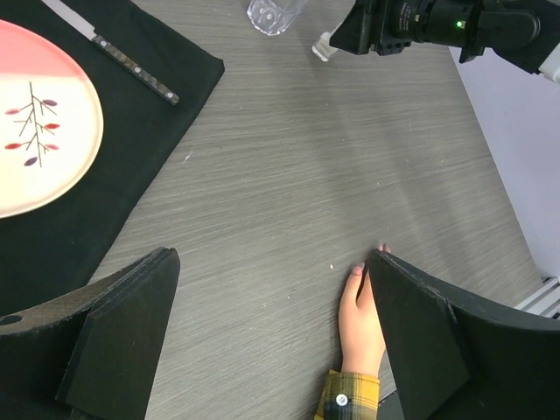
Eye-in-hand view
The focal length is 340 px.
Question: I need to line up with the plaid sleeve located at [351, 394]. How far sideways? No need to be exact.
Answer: That's 8 cm to the right.

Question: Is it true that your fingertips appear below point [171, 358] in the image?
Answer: No.

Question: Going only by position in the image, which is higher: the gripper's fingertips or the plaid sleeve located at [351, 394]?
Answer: The gripper's fingertips are higher in the image.

